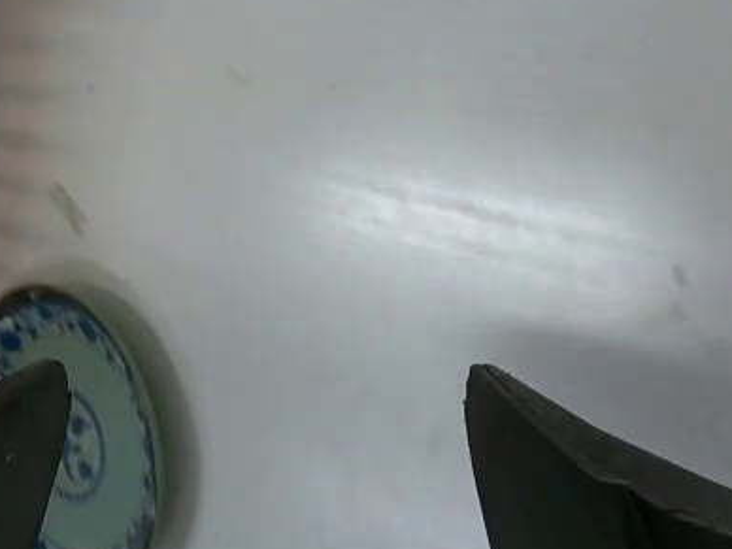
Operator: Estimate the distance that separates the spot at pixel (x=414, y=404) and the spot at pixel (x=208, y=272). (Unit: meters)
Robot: Approximately 0.099 m.
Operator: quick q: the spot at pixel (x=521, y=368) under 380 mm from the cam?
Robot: Yes.
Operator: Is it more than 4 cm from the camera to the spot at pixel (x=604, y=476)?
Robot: Yes.
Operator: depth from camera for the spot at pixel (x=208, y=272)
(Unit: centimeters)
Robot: Approximately 28.7 cm.
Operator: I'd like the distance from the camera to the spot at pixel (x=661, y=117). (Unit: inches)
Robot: Approximately 7.9 in.
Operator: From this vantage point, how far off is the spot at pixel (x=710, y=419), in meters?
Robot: Approximately 0.197 m.
